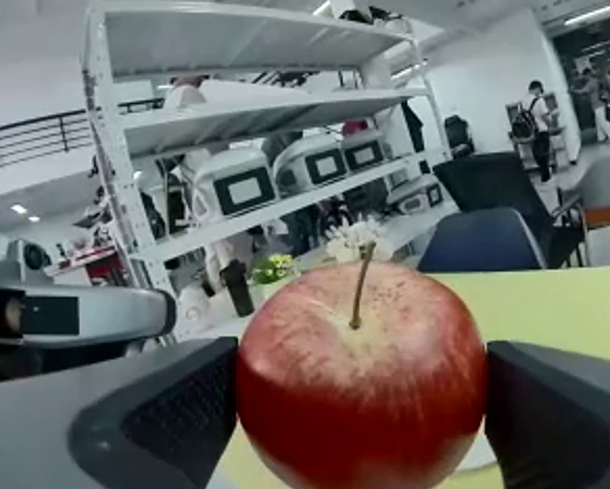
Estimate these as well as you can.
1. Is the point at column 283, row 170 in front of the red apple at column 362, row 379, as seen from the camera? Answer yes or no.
No.
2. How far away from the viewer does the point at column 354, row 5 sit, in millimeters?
2172mm.
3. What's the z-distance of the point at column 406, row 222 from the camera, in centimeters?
196.1cm.
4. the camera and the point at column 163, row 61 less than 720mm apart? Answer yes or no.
No.
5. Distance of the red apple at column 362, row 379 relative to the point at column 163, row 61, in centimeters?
177.4cm.
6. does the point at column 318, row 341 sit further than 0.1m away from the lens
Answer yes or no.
No.
